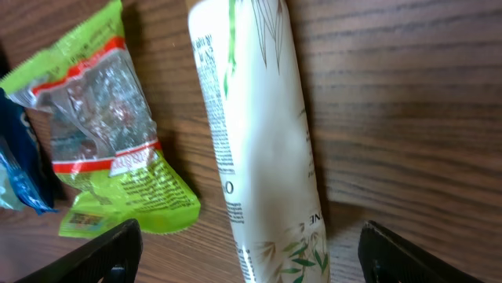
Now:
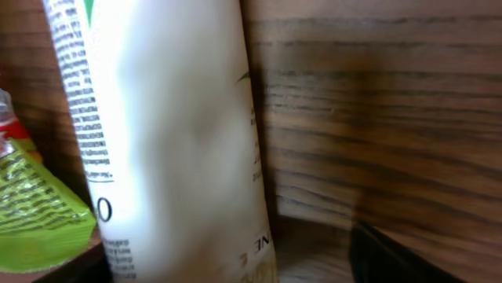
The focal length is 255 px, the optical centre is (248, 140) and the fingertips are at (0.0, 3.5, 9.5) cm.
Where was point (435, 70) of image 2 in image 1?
[435, 101]
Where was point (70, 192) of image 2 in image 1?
[186, 185]
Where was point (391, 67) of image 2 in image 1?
[403, 100]
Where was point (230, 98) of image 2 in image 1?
[293, 127]
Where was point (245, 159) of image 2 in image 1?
[302, 163]
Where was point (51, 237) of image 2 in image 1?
[171, 215]
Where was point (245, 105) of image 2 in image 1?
[303, 130]
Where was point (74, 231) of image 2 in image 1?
[186, 211]
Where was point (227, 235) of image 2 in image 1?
[291, 208]
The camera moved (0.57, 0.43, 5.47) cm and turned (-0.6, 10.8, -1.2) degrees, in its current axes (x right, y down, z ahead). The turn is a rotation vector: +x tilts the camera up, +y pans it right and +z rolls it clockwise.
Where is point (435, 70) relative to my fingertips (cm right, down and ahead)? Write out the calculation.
Match in image 1: (435, 101)
Lens distortion: small
With the camera's turn undone = (435, 101) rotated by (0.6, -10.8, 1.2) degrees = (370, 106)
Parallax in x = 370 - 435 = -65 px
Pixels from centre = 370 - 248 = 122 px
Depth = (focal length · move right - pixels from centre · move ahead) / parallax = (255 · 0.57 - 122 · 5.47) / (-65) = (145.35 - 667.34) / (-65) = -521.99 / (-65) = 8.0 cm
Right of the camera = (x - centre x) · depth / focal length = (435 - 248) · 8.0 / 255 = 5.9 cm
Down from the camera = (y - centre y) · depth / focal length = (70 - 140) · 8.0 / 255 = -2.2 cm
From the fingertips = (right, down, depth) - fingertips = (5.9, -2.2, 8.0) - (0.0, 3.5, 9.5) = (5.9, -5.7, -1.5) cm
Between the fingers? no
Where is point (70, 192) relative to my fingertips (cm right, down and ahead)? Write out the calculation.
Match in image 1: (186, 185)
Lens distortion: small
With the camera's turn undone = (186, 185) rotated by (0.6, -10.8, 1.2) degrees = (131, 183)
Parallax in x = 131 - 70 = 61 px
Pixels from centre = 131 - 248 = -117 px
Depth = (focal length · move right - pixels from centre · move ahead) / parallax = (255 · 0.57 - (-117) · 5.47) / 61 = (145.35 - (-639.99)) / 61 = 785.34 / 61 = 12.9 cm
Right of the camera = (x - centre x) · depth / focal length = (70 - 248) · 12.9 / 255 = -9.0 cm
Down from the camera = (y - centre y) · depth / focal length = (192 - 140) · 12.9 / 255 = 2.6 cm
From the fingertips = (right, down, depth) - fingertips = (-9.0, 2.6, 12.9) - (0.0, 3.5, 9.5) = (-9.0, -0.9, 3.4) cm
Between the fingers? no
